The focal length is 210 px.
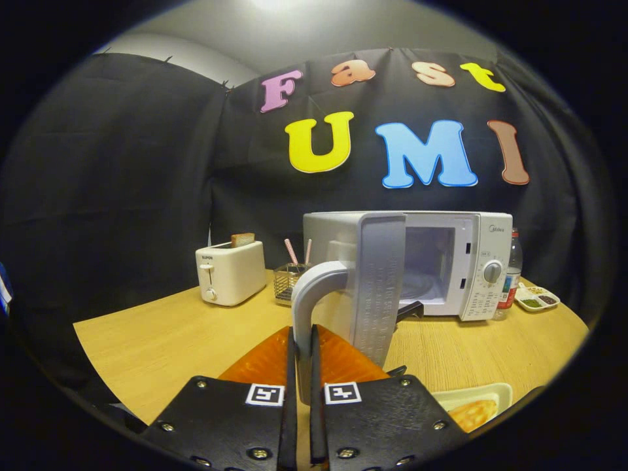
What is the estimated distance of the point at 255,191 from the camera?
0.933 m

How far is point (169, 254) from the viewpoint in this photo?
78.6 cm

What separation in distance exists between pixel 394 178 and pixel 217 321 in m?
0.731

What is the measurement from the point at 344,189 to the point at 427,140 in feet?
1.269

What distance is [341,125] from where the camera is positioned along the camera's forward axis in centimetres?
76.1

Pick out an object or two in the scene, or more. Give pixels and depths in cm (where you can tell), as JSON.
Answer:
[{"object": "wire basket", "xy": [290, 281]}, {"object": "plate", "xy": [475, 394]}, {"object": "small divided dish", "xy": [536, 298]}, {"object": "toaster", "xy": [230, 271], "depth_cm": 49.0}, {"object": "bottle", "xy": [512, 271]}, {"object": "door", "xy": [379, 288]}]

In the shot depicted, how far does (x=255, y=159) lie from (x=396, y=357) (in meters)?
0.992

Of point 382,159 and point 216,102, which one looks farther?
point 216,102

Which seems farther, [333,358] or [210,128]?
[210,128]

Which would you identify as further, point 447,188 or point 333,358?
point 447,188

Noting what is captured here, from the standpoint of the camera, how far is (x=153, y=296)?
69.1 cm

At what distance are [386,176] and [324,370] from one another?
74.3cm

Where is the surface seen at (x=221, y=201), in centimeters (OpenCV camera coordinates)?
(-45.4, -19.9, 97.9)

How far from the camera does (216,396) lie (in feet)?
0.168

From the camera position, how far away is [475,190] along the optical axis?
22.20 inches

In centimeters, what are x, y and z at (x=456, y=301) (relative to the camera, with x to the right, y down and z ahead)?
(28.6, 14.5, 34.0)

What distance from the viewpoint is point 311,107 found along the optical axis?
81.8 cm

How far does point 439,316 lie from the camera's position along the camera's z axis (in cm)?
35.9
